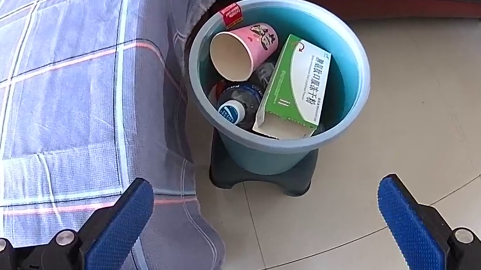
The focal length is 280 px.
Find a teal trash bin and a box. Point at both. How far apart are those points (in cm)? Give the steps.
Teal trash bin: pixel (323, 31), depth ≈ 40.5 cm
Box: pixel (291, 106), depth ≈ 34.7 cm
Difference across the image ≈ 12.6 cm
Depth difference = 40.5 − 34.7 = 5.8 cm
Total distance = √(difference across the image² + depth difference²) = √(12.6² + 5.8²) = 13.9 cm
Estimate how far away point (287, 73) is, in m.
0.373
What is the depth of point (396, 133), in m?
0.791
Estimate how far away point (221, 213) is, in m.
0.646
